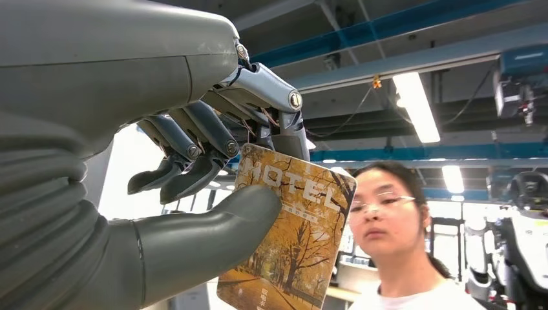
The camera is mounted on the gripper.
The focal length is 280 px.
distance camera to the point at (522, 265) ... 1.31 metres
true distance the point at (528, 271) to the point at (525, 267) ... 0.02 metres
distance camera to the point at (525, 267) ... 1.30 metres
estimated depth of the point at (528, 271) ... 1.29 metres
